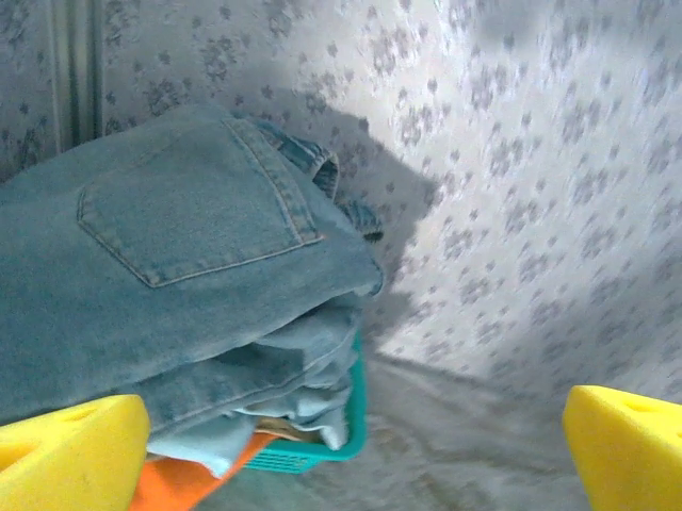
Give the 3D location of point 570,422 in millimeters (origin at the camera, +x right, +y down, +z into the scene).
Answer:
(50, 37, 92)

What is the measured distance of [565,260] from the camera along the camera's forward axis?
1.869ft

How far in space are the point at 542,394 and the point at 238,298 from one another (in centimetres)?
61.4

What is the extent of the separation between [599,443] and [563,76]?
472 mm

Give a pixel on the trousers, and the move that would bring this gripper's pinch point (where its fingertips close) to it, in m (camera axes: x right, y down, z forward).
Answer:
[160,266], offset (-0.133, -0.028, 0.201)

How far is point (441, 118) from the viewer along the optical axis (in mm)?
478

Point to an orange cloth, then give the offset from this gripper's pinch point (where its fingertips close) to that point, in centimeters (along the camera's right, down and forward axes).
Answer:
[176, 484], offset (-14.1, 15.3, 24.6)

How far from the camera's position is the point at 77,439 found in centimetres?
7.2

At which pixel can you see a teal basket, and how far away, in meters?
[320, 452], 0.396 meters

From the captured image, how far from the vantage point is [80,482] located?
0.07m

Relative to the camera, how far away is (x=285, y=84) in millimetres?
465

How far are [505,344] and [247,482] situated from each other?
0.42 meters

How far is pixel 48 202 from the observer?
0.999ft

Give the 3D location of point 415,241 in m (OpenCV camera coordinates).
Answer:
(0.093, -0.020, 0.564)

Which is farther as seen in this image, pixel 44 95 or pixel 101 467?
pixel 44 95

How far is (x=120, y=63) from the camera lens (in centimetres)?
45.8

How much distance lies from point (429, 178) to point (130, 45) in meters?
0.37

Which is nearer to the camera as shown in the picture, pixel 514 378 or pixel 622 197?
pixel 622 197

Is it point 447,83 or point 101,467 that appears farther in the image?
point 447,83

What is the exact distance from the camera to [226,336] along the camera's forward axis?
0.933 feet
